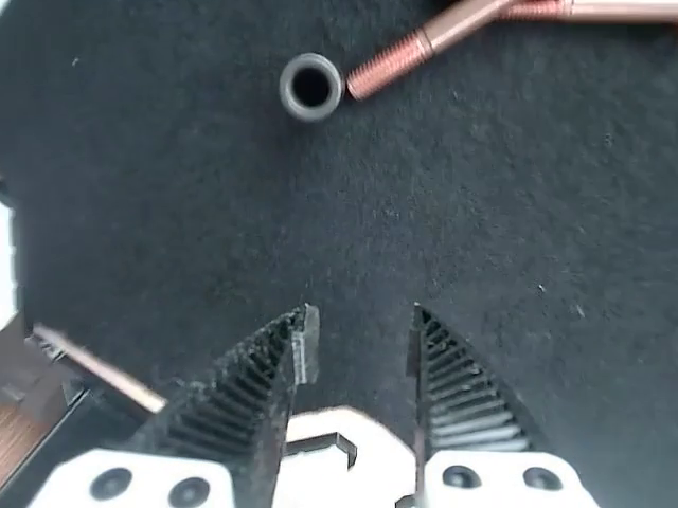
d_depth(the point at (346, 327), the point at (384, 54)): 0.041m
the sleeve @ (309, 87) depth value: 0.173m
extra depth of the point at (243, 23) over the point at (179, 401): 0.087m
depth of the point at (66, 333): 0.219m
